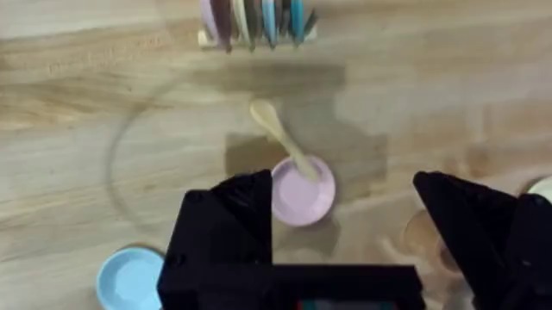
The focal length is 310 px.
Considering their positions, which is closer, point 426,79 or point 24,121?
point 24,121

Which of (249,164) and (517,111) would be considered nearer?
(249,164)

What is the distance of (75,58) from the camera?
330mm

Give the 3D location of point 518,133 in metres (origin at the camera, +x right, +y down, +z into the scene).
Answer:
(0.309, -0.032, 0.396)

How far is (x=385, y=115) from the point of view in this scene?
374 millimetres

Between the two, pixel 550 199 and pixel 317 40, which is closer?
pixel 317 40

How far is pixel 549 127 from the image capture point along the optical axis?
400 mm

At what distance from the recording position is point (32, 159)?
333 millimetres

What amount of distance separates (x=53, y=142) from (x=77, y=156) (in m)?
0.027

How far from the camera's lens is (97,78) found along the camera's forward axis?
0.334 meters

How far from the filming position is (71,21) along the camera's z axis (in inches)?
12.86

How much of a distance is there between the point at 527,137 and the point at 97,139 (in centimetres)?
51.4

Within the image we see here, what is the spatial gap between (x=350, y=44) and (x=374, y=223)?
0.705ft

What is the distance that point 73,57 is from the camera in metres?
0.330

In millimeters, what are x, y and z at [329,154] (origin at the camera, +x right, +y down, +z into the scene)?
(66, -4, 370)

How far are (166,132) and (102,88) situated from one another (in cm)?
8.0

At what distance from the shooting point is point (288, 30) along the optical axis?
320mm

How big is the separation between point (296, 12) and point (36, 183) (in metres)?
0.318

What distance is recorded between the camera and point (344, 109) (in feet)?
1.206

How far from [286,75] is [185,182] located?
6.56 inches

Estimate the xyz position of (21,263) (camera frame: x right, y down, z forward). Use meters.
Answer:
(-0.271, 0.114, 0.338)
